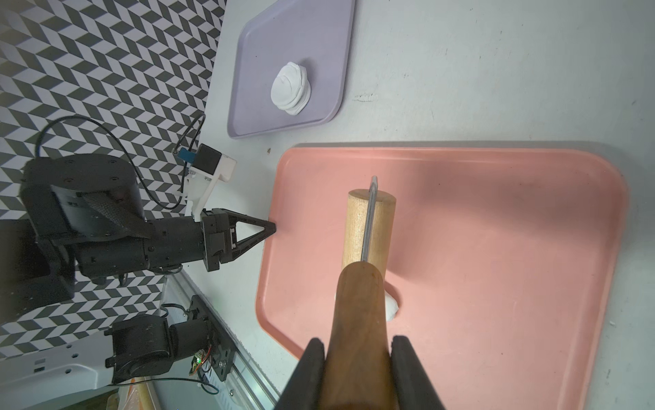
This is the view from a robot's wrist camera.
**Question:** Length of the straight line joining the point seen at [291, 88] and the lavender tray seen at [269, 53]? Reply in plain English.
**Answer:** I'd say 6.4 inches.

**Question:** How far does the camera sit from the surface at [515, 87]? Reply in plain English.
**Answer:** 8.0 inches, roughly.

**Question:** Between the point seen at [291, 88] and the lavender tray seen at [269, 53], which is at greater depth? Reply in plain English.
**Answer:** The lavender tray lies farther out.

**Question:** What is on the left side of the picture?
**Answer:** It is a black robot arm with a gripper at its end.

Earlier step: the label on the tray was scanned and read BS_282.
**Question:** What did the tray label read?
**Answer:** The tray label read BS_282.

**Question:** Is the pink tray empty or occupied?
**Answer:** Occupied, with a few items

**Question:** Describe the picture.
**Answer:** A gripper holds a tool with a brown handle and thin metal shaft over a pink tray with a tan cylinder in it, with a purple tray holding a white round object and a black robot arm nearby.

